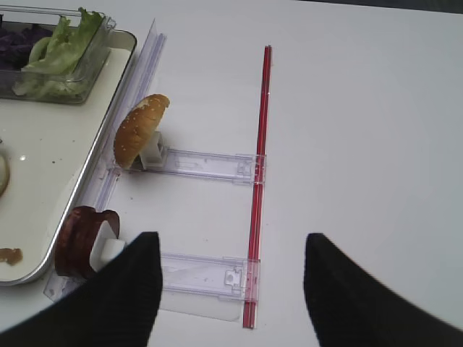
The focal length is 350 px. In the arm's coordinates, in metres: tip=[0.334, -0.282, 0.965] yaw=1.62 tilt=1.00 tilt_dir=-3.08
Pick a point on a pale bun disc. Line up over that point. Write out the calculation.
Pale bun disc: pixel (135, 130)
Spot straight below the gripper: below the image
Gap right in the image: about -0.096 m
Gap up in the image: about 0.180 m
Image right, in the arm's axes = (cos(yaw), sin(yaw)) = (cos(1.62), sin(1.62)) = (-0.049, 0.999)
Image up, in the arm's axes = (-sin(yaw), cos(yaw)) = (-0.999, -0.049)
Move = gap right * image right + gap up * image up = -0.096 * (-0.049, 0.999) + 0.180 * (-0.999, -0.049) = (-0.175, -0.105) m
New position = tip + move = (0.334, -0.282) + (-0.175, -0.105) = (0.159, -0.387) m
Distance to move = sqrt((-0.175)^2 + (-0.105)^2) = 0.204 m
Lined up to begin with (within 0.02 m)? 0.204 >= 0.02, so no
